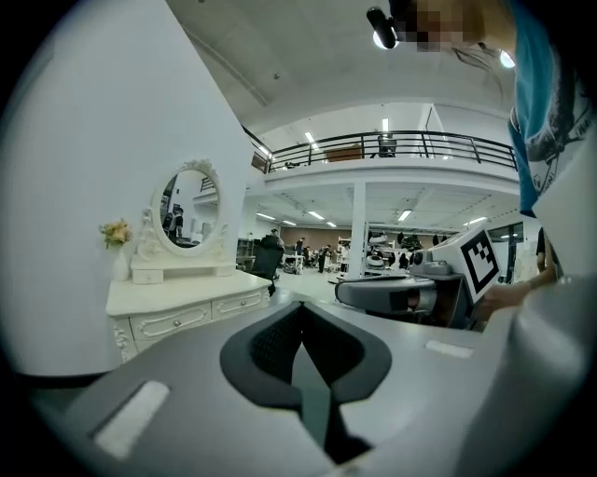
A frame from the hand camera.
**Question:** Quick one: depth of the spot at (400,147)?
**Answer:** 240.6 cm, roughly.

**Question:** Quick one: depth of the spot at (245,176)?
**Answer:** 126.4 cm, roughly.

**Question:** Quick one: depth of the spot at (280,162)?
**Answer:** 358.6 cm, roughly.

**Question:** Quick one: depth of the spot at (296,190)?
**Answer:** 349.1 cm, roughly.

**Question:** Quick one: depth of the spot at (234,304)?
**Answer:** 75.9 cm, roughly.

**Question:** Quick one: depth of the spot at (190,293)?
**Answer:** 59.2 cm, roughly.

